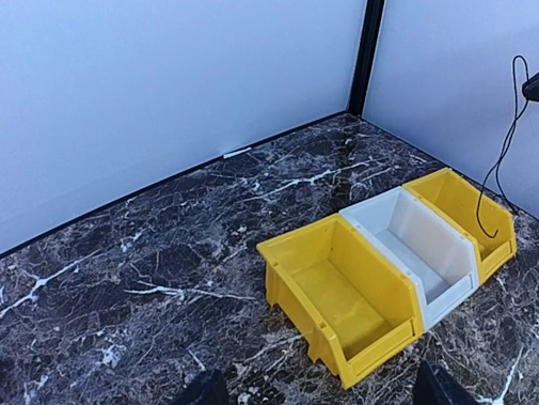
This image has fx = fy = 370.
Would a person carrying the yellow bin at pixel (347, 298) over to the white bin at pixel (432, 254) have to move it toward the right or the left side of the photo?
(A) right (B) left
A

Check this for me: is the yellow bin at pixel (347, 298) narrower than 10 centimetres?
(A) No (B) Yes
A

